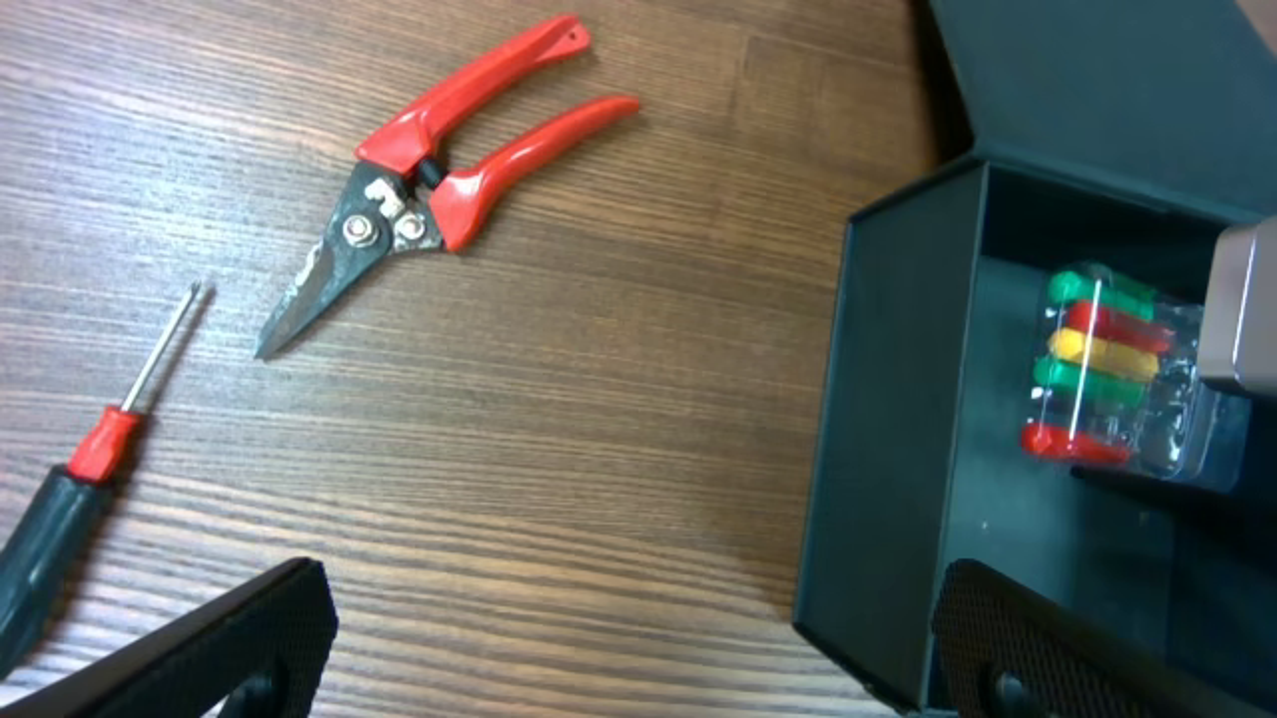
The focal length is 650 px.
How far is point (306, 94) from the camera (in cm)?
24.2
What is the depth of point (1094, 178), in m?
0.218
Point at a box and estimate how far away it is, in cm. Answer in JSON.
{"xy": [1114, 166], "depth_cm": 22.2}
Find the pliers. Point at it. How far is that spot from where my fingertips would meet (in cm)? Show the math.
Where the fingertips would meet: at (632, 589), depth: about 9.5 cm
Pliers: at (414, 206), depth: about 23.8 cm
Forward = object depth - fingertip depth = 23.8 - 9.5 = 14.3 cm
Right of the fingertips: about -8.2 cm
Down from the fingertips: about -9.1 cm
Total distance = sqrt(forward^2 + right^2 + down^2) = sqrt(14.3^2 + (-8.2)^2 + (-9.1)^2) = 18.8 cm
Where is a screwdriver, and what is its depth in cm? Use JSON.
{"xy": [72, 495], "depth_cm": 20.9}
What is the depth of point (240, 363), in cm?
23.4
